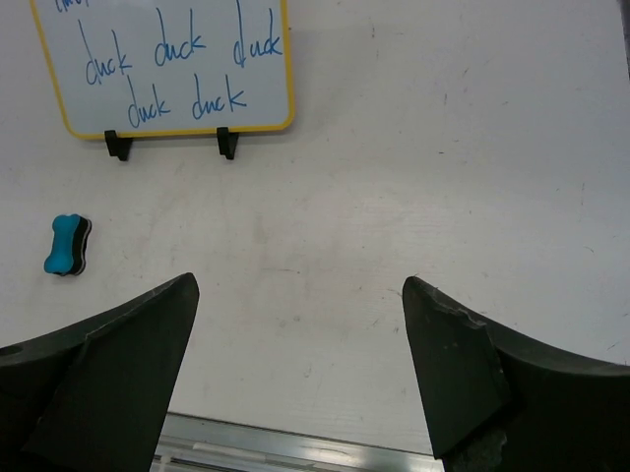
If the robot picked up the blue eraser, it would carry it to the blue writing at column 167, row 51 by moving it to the right in the frame.
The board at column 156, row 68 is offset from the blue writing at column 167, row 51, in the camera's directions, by 1.7 centimetres left, 1.4 centimetres down and 0.9 centimetres forward.
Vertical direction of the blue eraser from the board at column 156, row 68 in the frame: down
